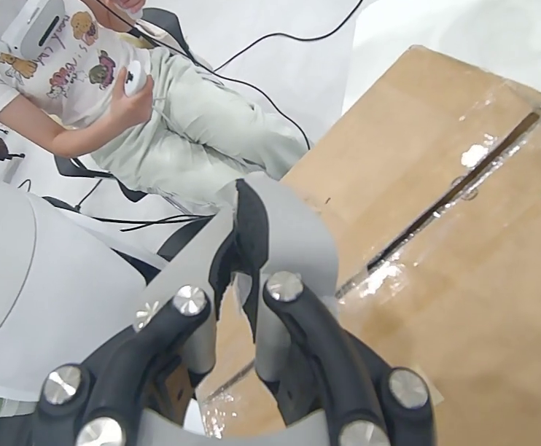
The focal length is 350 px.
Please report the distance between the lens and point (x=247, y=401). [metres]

Looks like 0.246 m.

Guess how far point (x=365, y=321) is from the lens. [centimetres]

22.4 cm.

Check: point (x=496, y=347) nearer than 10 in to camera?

Yes.

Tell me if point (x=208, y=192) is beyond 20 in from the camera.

Yes.

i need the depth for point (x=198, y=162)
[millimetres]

873 mm, roughly.

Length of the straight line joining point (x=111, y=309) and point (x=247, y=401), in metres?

Straight line: 0.259 m.

